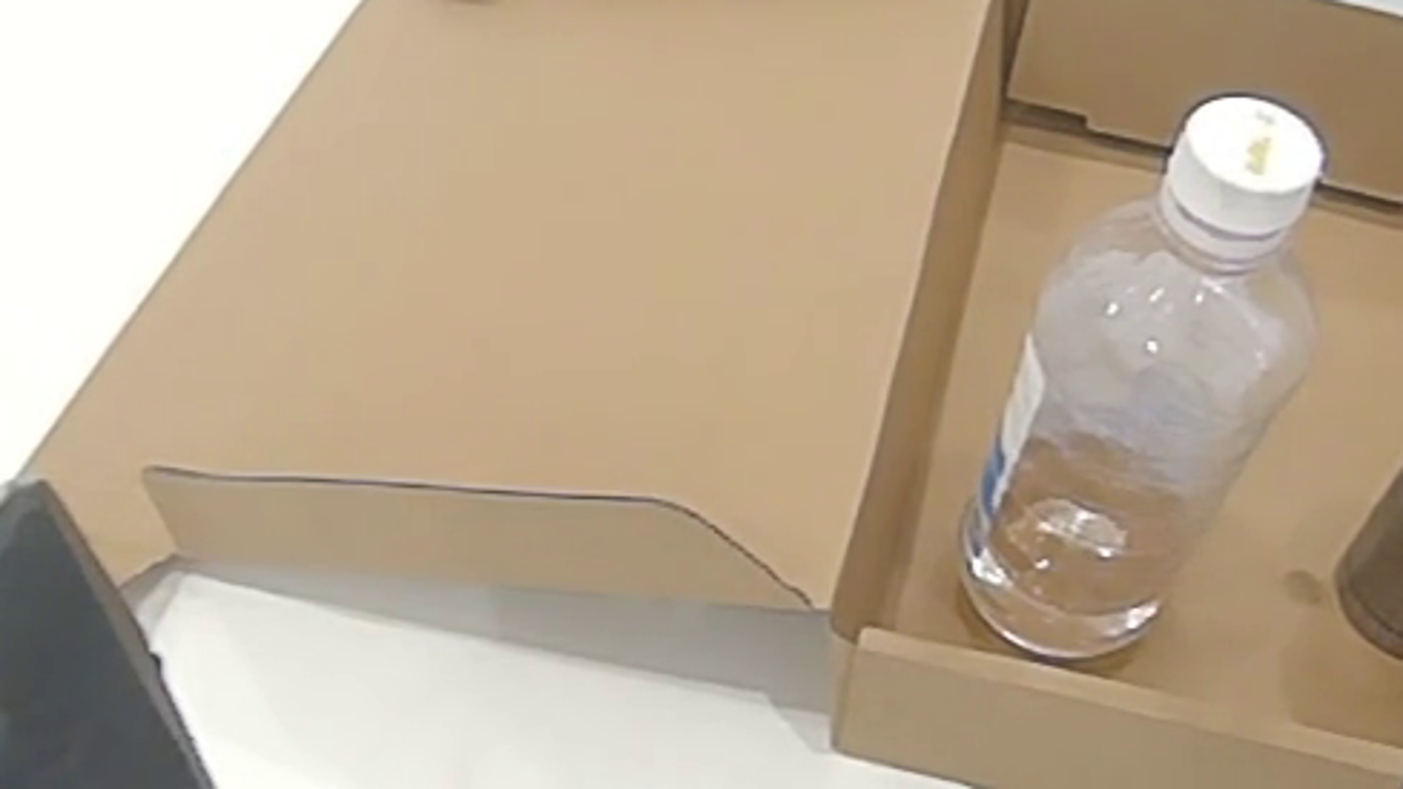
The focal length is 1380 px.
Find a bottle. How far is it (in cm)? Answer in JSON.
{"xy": [1166, 354], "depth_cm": 31.7}
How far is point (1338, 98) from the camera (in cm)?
52.6
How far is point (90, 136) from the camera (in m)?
0.534
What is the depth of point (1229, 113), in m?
0.292
